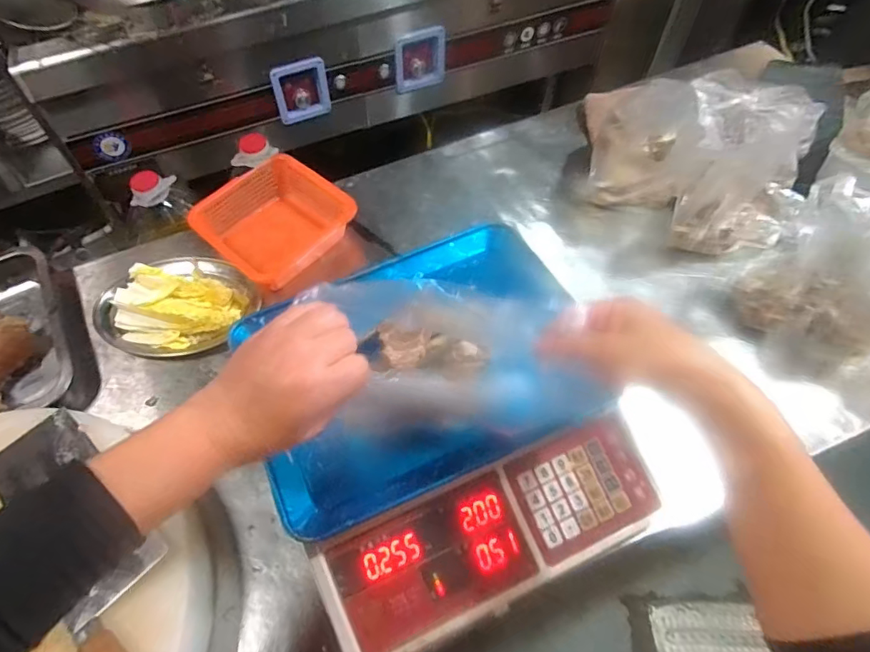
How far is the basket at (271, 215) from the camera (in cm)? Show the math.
Edges: (318, 173), (228, 264)
Physical span ≈ 17.4 cm
Span in the image = √((318 − 228)² + (264 − 173)²) = 128 px
Focal length ≈ 520 px
Distance from the camera = focal length × physical span ÷ span in the image = 520 × 17.4 ÷ 128 = 70.7 cm
